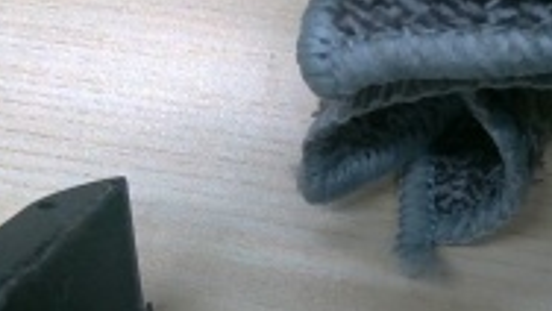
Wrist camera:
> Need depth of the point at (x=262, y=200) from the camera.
The depth is 10.7 cm.
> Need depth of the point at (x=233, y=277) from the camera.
The depth is 10.2 cm.
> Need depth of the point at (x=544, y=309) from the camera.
The depth is 9.1 cm.
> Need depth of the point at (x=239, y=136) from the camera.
The depth is 11.4 cm.
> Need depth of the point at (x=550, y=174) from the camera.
The depth is 10.1 cm.
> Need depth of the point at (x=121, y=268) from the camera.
The depth is 8.3 cm.
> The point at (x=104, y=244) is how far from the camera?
That's 7.9 cm.
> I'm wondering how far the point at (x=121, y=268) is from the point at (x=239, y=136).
That's roughly 3.7 cm.
